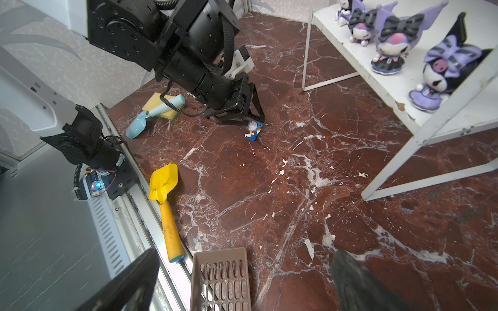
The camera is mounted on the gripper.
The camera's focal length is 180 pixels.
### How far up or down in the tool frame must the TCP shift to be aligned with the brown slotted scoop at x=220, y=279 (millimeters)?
down 200

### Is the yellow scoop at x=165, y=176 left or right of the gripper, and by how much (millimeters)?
left 165

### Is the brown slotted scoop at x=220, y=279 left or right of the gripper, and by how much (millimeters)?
left 33

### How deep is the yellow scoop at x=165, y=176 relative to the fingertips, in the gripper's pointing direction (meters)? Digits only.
0.263

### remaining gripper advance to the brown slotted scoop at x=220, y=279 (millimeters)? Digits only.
105

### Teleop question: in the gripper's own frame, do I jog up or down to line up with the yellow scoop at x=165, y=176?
down

